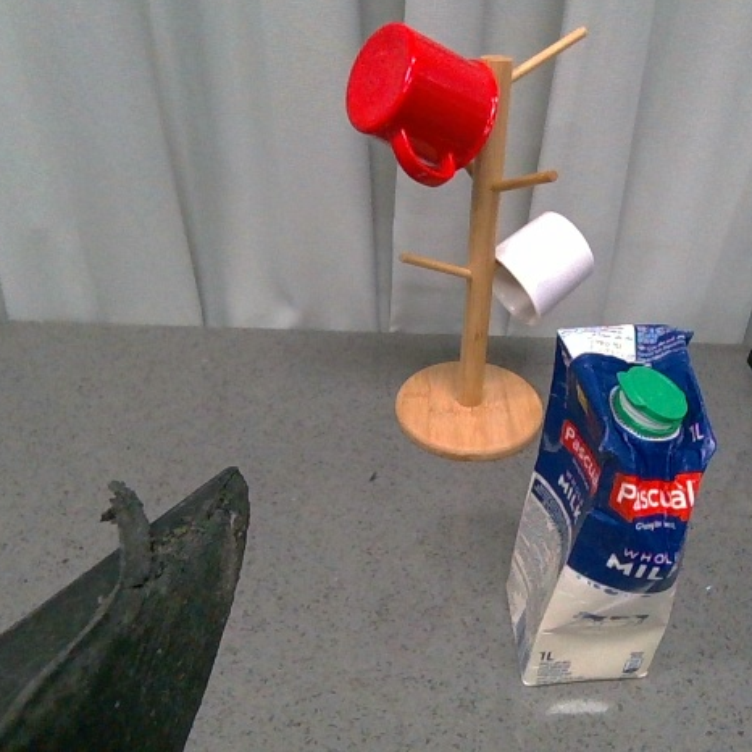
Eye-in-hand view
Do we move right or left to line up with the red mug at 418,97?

left

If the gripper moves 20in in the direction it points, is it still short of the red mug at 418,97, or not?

no

